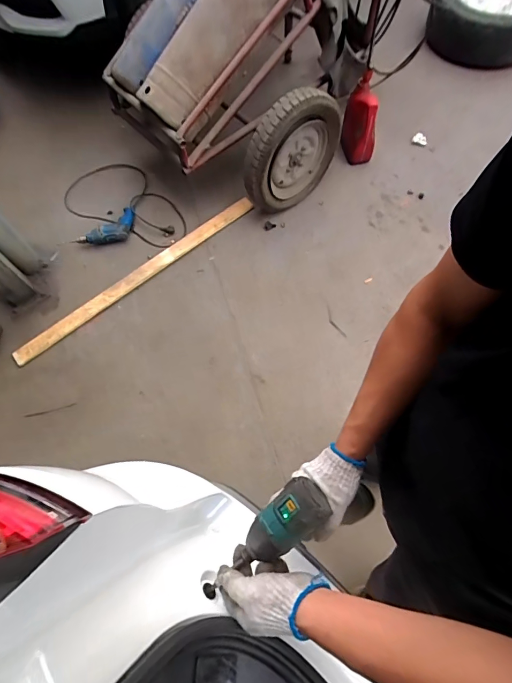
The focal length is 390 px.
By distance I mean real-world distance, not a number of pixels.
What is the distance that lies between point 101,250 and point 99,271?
98 mm

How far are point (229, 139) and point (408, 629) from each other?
1.697 meters

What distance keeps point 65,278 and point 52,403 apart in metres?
0.552

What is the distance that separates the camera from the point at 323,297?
5.121ft

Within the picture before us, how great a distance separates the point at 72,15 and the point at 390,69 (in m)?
1.541

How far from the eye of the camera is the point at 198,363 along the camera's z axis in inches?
58.00

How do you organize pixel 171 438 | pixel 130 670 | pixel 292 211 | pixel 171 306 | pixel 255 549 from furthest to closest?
pixel 292 211
pixel 171 306
pixel 171 438
pixel 255 549
pixel 130 670

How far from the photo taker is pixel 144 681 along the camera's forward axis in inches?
13.84

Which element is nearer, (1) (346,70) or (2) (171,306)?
(2) (171,306)

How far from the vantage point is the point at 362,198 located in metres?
1.762

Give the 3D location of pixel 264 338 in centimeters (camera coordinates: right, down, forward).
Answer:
(3.2, -1.3, 151.2)

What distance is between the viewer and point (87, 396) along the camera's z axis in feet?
4.593

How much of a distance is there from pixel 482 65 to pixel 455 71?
0.134 metres

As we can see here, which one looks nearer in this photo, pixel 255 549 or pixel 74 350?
pixel 255 549

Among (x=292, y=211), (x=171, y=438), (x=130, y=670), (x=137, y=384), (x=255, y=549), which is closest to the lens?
(x=130, y=670)

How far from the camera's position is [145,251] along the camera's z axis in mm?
1706

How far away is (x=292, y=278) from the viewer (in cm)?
159.9

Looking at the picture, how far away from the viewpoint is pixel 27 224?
157.3cm

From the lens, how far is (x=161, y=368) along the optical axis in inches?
57.83

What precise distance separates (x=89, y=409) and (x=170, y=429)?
304mm

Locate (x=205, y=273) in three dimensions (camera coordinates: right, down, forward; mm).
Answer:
(-209, -282, 1627)

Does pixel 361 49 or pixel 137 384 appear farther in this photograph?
pixel 361 49

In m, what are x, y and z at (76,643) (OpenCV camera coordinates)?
(-0.156, 0.262, 0.339)
